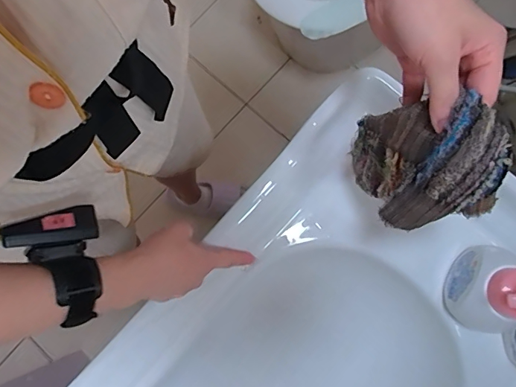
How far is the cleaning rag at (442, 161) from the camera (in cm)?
32.2
